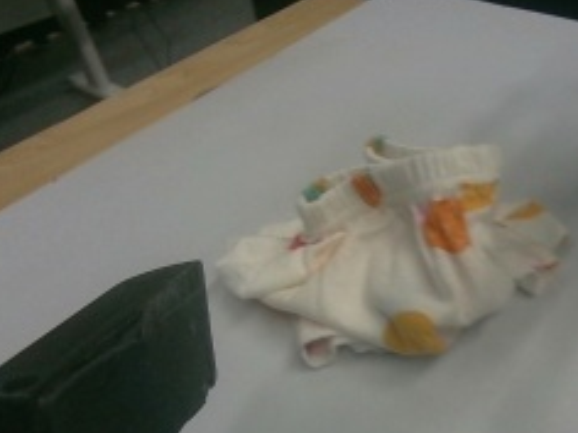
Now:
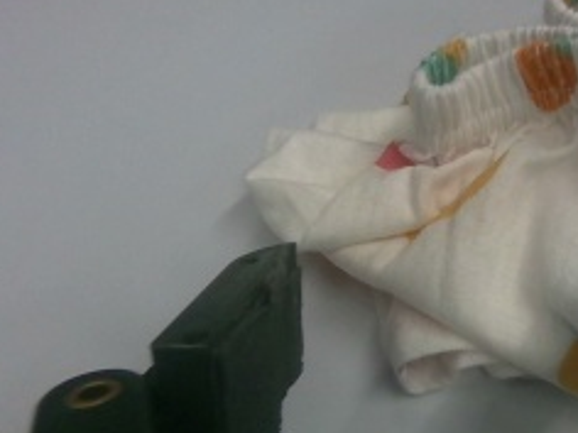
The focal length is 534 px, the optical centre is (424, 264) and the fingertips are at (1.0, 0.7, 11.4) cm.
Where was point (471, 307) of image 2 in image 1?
[333, 311]
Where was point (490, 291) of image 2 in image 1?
[344, 302]
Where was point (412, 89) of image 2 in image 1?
[297, 206]
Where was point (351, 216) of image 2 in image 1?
[271, 276]
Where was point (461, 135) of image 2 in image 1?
[330, 226]
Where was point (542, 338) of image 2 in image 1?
[372, 322]
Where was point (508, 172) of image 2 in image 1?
[349, 241]
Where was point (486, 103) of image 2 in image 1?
[340, 208]
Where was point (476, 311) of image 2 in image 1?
[336, 313]
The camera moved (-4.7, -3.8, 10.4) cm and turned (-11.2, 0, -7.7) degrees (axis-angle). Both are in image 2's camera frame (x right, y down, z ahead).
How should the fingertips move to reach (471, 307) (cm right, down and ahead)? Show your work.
In image 1: (333, 311)
Lens distortion: small
With the camera's turn undone = (333, 311) rotated by (11.2, 0, 7.7) degrees = (334, 194)
Parallax in x = 334 - 471 = -137 px
Pixels from centre = 334 - 424 = -90 px
Depth = (focal length * move right - pixels from centre * move ahead) / parallax = (534 * (-4.7) - (-90) * 10.4) / (-137) = (-2509.8 - (-936)) / (-137) = -1573.8 / (-137) = 11.5 cm
Right of the camera = (x - centre x) * depth / focal length = (471 - 424) * 11.5 / 534 = 1.0 cm
Down from the camera = (y - centre y) * depth / focal length = (307 - 264) * 11.5 / 534 = 0.9 cm
From the fingertips = (right, down, depth) - fingertips = (1.0, 0.9, 11.5) - (1.0, 0.7, 11.4) = (0.0, 0.2, 0.1) cm
If I closed now, would that point be between the fingertips? yes
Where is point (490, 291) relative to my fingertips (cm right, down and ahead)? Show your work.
In image 1: (344, 302)
Lens distortion: small
With the camera's turn undone = (344, 302) rotated by (11.2, 0, 7.7) degrees = (346, 186)
Parallax in x = 346 - 490 = -144 px
Pixels from centre = 346 - 424 = -78 px
Depth = (focal length * move right - pixels from centre * move ahead) / parallax = (534 * (-4.7) - (-78) * 10.4) / (-144) = (-2509.8 - (-811.2)) / (-144) = -1698.6 / (-144) = 11.8 cm
Right of the camera = (x - centre x) * depth / focal length = (490 - 424) * 11.8 / 534 = 1.5 cm
Down from the camera = (y - centre y) * depth / focal length = (291 - 264) * 11.8 / 534 = 0.6 cm
From the fingertips = (right, down, depth) - fingertips = (1.5, 0.6, 11.8) - (1.0, 0.7, 11.4) = (0.5, -0.1, 0.4) cm
If I closed now, would that point be between the fingertips? yes
